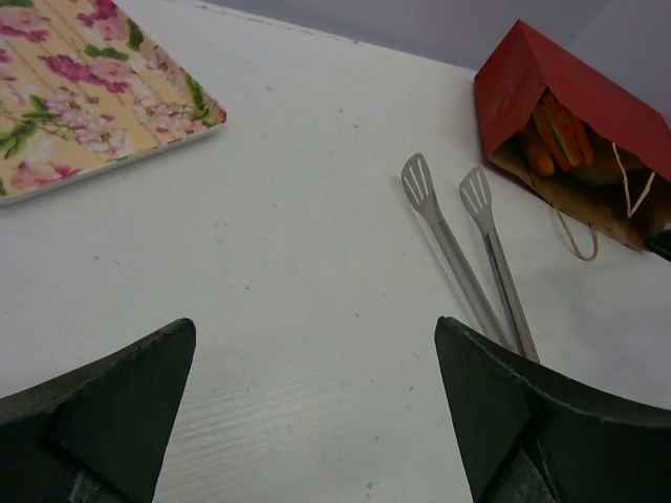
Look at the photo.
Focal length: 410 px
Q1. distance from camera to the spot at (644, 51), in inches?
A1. That's 28.5 inches.

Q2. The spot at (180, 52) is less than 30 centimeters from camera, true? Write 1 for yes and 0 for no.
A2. 0

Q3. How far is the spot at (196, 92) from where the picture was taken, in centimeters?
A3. The depth is 38.5 centimeters.

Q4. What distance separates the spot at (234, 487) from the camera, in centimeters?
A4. The spot at (234, 487) sits about 22.7 centimeters away.

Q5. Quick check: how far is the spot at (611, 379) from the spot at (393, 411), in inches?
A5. About 10.8 inches.

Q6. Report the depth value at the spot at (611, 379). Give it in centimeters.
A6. Approximately 42.1 centimeters.

